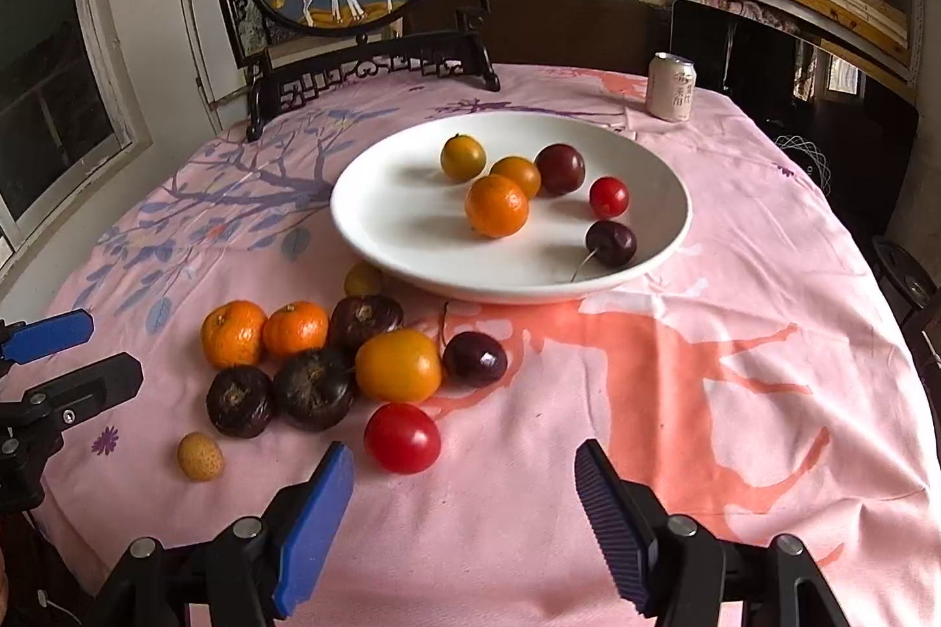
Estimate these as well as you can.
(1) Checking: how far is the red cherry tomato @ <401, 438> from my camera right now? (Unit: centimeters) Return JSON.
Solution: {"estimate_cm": 15.3}
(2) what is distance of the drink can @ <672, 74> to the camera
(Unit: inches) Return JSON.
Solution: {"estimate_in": 14.4}
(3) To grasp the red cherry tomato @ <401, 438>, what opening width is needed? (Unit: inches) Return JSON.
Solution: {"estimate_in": 1.2}
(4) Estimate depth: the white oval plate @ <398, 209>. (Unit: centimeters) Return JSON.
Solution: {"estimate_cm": 28.4}
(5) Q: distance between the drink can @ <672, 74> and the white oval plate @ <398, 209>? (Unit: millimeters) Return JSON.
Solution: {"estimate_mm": 399}
